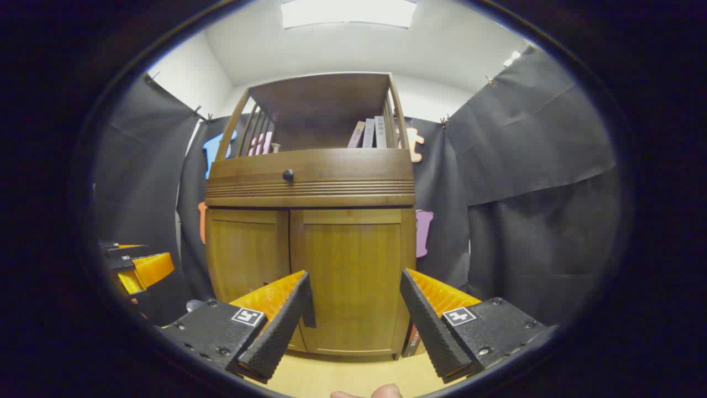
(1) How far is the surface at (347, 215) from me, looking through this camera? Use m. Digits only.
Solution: 0.37
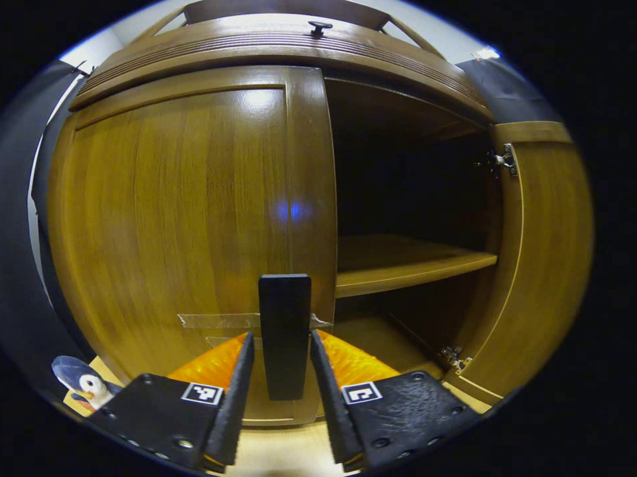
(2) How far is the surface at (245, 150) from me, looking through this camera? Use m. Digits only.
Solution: 0.13
